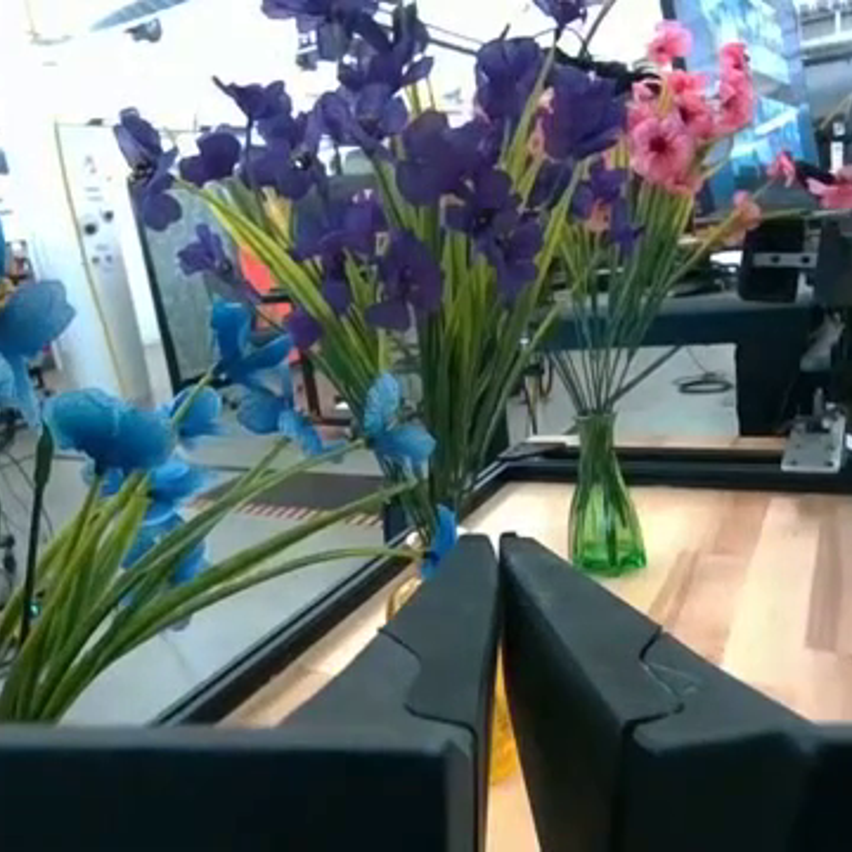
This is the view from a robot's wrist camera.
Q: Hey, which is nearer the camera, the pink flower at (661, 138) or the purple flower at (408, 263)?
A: the purple flower
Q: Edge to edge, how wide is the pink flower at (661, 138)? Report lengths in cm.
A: 3.6 cm
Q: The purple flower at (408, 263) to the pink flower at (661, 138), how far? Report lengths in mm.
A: 294 mm
